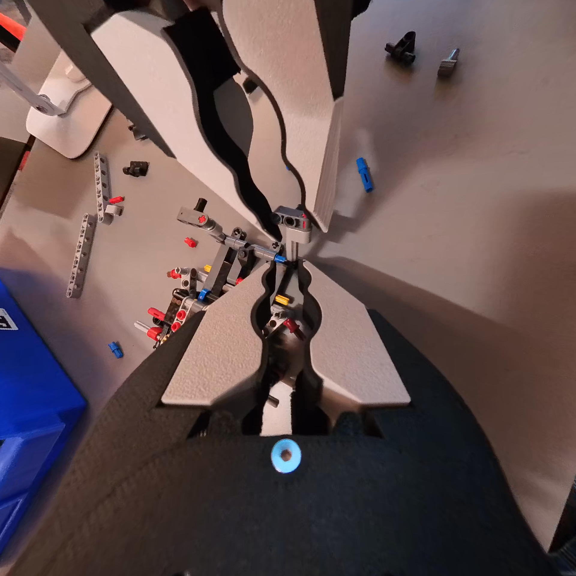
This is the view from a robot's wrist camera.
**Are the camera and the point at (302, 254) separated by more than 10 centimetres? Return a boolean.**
true

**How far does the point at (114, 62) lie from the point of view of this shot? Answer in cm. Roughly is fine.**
8 centimetres from the camera.

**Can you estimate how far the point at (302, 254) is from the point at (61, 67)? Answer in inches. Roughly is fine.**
Around 17 inches.

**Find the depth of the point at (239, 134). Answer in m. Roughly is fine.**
0.12 metres, roughly.

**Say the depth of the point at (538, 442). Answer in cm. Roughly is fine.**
The point at (538, 442) sits about 11 centimetres away.

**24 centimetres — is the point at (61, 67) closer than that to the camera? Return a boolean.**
false

